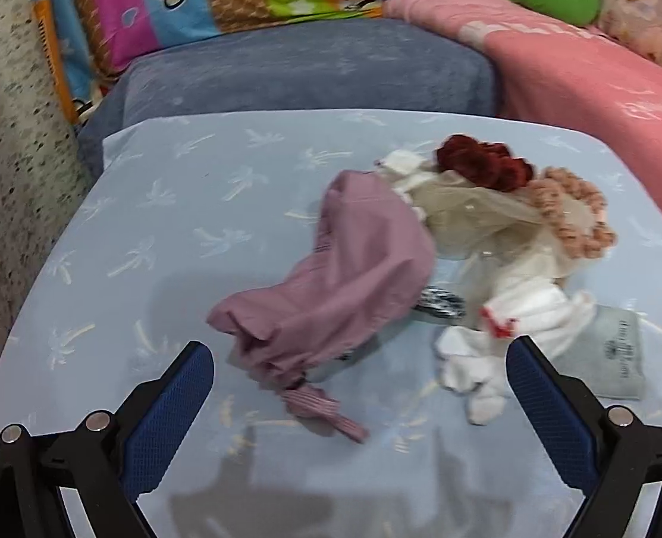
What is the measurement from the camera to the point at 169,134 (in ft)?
1.355

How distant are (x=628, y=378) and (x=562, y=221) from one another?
0.127m

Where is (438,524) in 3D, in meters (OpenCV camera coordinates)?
(0.053, 0.138, 0.154)

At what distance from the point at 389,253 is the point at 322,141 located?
0.240m

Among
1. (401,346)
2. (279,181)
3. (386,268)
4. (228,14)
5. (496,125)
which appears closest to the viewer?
(386,268)

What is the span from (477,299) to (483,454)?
105mm

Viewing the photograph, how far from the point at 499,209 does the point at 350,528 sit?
219 mm

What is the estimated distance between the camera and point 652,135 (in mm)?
345

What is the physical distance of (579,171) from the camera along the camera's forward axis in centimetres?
34.1

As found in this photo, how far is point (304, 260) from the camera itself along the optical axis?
0.843ft

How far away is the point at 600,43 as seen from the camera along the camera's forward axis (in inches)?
24.55

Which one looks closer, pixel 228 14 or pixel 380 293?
pixel 380 293

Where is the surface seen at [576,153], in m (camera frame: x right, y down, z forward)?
(0.304, -0.139, 0.365)

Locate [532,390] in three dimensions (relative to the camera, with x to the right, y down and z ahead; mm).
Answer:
(56, 35, 88)

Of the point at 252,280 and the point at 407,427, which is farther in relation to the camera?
the point at 252,280

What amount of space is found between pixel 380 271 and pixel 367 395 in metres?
0.081

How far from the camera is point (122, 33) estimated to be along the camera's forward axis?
0.565 meters

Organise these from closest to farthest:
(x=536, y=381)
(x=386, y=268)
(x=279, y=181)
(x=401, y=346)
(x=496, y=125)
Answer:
(x=536, y=381) < (x=386, y=268) < (x=401, y=346) < (x=279, y=181) < (x=496, y=125)

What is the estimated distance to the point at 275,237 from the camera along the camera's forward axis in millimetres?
290

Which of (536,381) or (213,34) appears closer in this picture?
(536,381)

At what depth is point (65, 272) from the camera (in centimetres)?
27.4

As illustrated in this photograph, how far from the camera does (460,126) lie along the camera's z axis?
0.395 m

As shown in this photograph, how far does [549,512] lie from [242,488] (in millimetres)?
173
